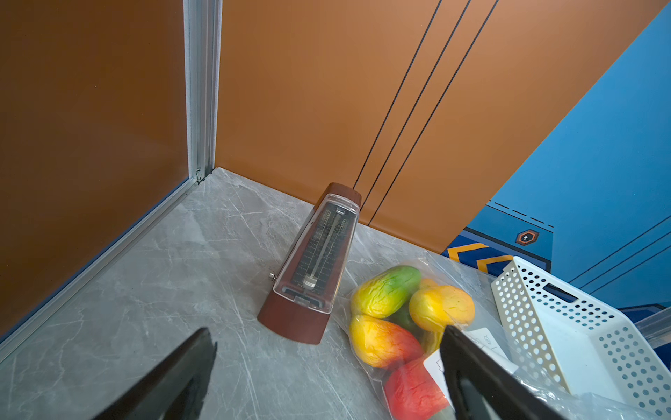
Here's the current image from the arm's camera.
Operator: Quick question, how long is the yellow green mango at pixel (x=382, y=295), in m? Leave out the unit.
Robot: 0.121
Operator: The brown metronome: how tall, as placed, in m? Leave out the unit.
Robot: 0.200
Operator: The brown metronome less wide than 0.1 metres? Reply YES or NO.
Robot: YES
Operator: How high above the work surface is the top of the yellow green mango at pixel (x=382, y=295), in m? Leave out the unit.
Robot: 0.080
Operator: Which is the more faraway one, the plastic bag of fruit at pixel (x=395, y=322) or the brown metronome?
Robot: plastic bag of fruit
